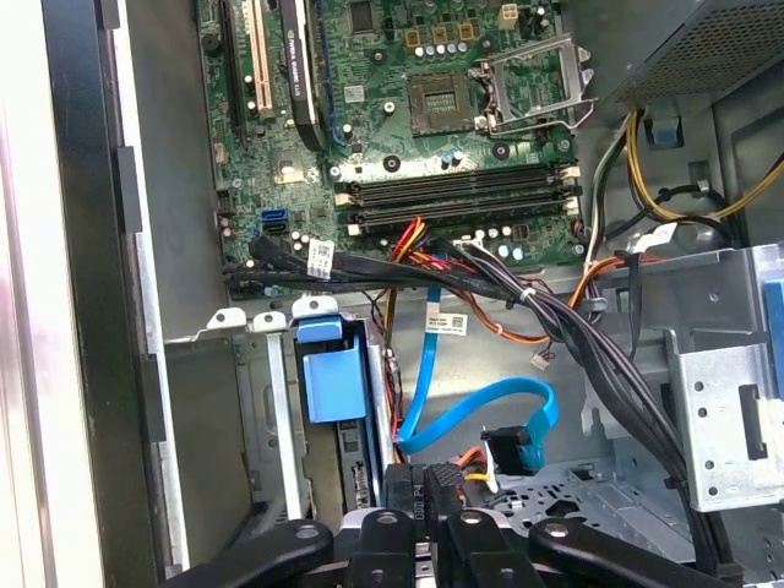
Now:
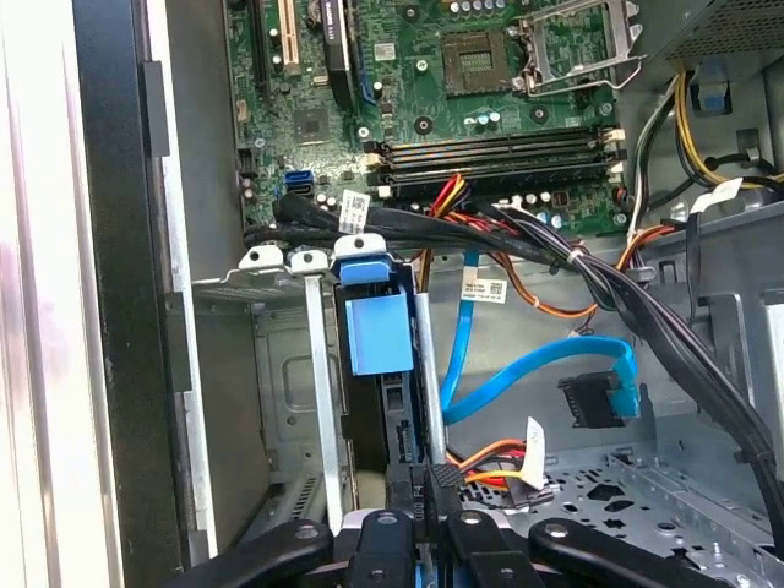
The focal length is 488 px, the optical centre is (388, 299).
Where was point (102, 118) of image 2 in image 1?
[80, 201]
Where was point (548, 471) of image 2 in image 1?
[513, 486]
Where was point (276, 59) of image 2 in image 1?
[250, 104]
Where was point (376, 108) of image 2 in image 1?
[347, 148]
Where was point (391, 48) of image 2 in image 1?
[360, 90]
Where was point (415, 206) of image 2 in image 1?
[384, 241]
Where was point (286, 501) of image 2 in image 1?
[267, 519]
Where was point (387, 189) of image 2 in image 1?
[356, 228]
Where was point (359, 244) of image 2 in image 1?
[314, 305]
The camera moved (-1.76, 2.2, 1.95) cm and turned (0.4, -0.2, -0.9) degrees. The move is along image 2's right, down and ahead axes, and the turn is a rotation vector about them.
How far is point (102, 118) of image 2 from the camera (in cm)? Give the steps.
Same point in image 1: (80, 201)
Lens distortion: small
With the camera's turn undone = (80, 201) rotated by (-0.4, 0.2, 0.9) degrees = (84, 200)
Disparity in y = 200 - 118 = 82 px
Pixels from centre = 200 - 299 = -99 px
Depth = (focal length · move down - pixels from centre · move ahead) / disparity = (488 · 2.2 - (-99) · 1.95) / 82 = (1073.6 - (-193.05)) / 82 = 1266.65 / 82 = 15.4 cm
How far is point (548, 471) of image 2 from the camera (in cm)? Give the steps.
Same point in image 1: (513, 486)
Lens distortion: small
With the camera's turn undone = (513, 486) rotated by (-0.4, 0.2, 0.9) degrees = (512, 492)
Disparity in x = 512 - 548 = -36 px
Pixels from centre = 512 - 388 = 124 px
Depth = (focal length · move right - pixels from centre · move ahead) / disparity = (488 · (-1.76) - 124 · 1.95) / (-36) = (-858.88 - 241.8) / (-36) = -1100.68 / (-36) = 30.6 cm
